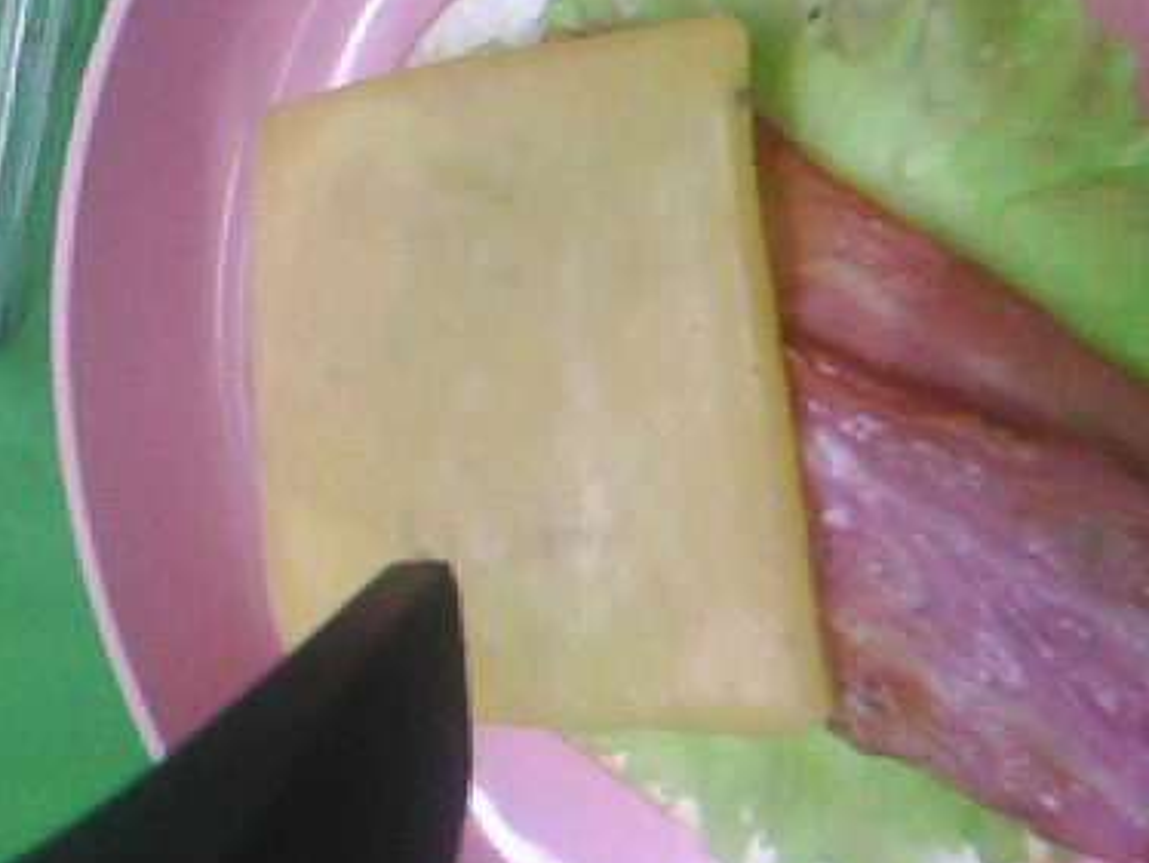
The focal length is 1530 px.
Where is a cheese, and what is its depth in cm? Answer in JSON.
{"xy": [517, 376], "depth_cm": 19.0}
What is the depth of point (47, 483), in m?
0.272
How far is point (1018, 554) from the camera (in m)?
0.170
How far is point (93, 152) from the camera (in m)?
0.218
